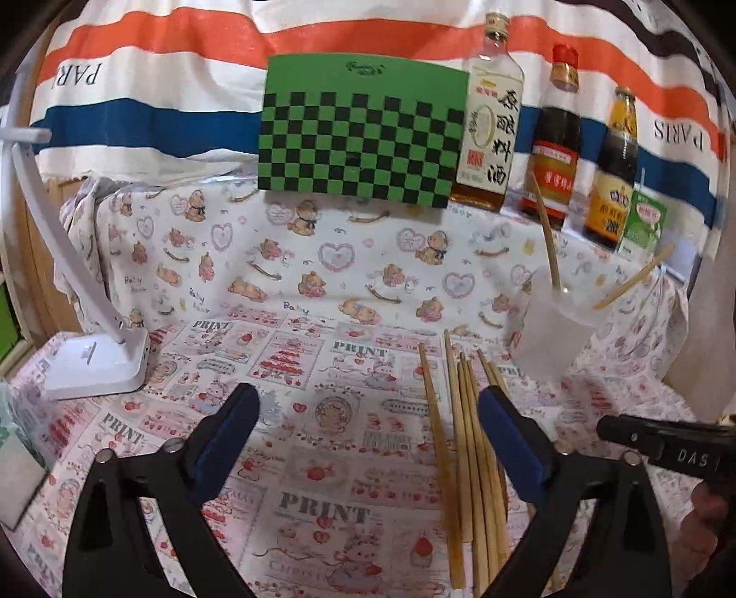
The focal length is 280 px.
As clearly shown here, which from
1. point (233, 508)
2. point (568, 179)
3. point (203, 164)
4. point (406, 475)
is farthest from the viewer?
point (203, 164)

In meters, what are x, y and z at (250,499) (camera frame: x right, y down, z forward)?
(-0.070, 0.115, 0.130)

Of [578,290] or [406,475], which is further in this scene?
[578,290]

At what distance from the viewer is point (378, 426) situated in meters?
0.198

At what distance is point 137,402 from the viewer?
0.173 m

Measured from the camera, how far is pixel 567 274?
0.899ft

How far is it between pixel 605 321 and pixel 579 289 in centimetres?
9.6

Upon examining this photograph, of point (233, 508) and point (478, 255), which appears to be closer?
point (233, 508)

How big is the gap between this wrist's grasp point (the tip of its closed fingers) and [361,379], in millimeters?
114

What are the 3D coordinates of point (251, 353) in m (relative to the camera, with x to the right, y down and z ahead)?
(-0.108, 0.044, 0.249)

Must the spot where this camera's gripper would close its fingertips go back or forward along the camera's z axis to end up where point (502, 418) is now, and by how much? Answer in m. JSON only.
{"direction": "back", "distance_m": 0.046}

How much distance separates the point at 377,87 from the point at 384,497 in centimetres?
29.6

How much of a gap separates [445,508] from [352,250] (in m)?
0.236

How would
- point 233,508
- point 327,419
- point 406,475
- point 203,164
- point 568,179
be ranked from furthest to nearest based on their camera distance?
point 203,164 > point 568,179 > point 327,419 > point 406,475 > point 233,508

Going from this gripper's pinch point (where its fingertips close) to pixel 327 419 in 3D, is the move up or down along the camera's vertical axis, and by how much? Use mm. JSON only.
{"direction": "down", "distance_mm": 49}

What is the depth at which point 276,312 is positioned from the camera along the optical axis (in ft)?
1.037

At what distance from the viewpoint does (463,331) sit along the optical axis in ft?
1.050

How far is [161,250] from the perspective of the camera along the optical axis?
28.3 centimetres

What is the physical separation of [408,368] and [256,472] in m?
0.165

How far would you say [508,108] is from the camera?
0.213m

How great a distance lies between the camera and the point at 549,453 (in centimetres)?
6.1

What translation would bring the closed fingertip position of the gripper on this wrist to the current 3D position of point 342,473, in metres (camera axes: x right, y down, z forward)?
(-0.016, 0.072, 0.029)

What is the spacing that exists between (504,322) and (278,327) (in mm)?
261

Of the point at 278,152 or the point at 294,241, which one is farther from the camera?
the point at 294,241

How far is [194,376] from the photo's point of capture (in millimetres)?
213

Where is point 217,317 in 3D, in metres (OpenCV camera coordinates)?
(-0.174, 0.012, 0.299)

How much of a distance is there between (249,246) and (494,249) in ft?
0.845
